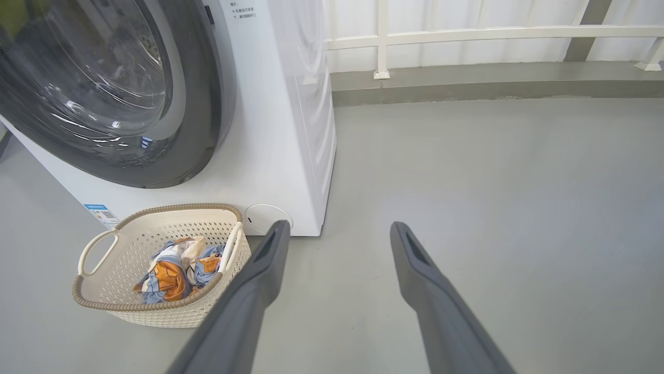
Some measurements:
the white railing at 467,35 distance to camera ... 0.969 m
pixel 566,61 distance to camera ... 1.021 m
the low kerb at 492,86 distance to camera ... 0.948 m
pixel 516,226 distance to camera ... 0.537 m
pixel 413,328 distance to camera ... 0.418 m
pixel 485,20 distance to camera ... 0.920 m
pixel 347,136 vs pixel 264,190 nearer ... pixel 264,190
